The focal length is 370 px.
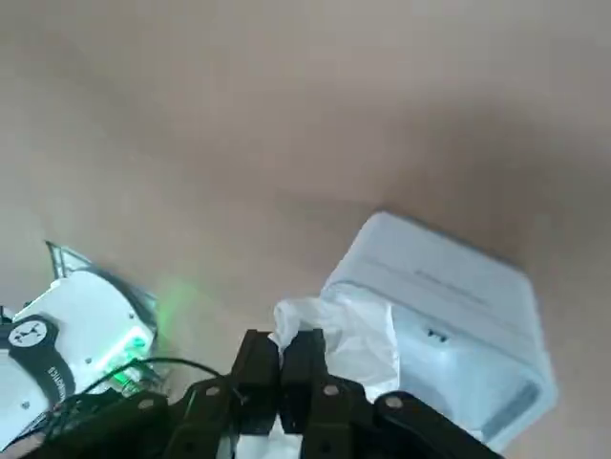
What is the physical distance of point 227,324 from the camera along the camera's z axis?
0.481m

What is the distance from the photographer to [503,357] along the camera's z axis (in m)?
0.220

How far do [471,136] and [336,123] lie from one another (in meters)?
0.103

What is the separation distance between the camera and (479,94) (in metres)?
0.253

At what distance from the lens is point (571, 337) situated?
0.312 m

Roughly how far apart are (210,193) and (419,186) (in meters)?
0.211

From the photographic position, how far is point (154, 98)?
0.355 m

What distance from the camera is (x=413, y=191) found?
0.303 metres

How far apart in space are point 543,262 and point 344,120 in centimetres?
19.5

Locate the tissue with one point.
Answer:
[359, 340]

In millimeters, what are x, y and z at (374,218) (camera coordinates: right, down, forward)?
(55, -12, 307)

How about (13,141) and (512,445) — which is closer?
(512,445)

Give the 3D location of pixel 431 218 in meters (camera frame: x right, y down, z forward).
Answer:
(0.103, -0.013, 0.308)

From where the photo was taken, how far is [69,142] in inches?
16.89

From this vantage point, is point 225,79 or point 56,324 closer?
point 225,79

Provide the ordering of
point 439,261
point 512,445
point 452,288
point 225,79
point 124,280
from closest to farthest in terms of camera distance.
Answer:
point 452,288 < point 439,261 < point 225,79 < point 512,445 < point 124,280

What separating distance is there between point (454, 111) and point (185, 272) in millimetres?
352

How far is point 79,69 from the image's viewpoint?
0.373m
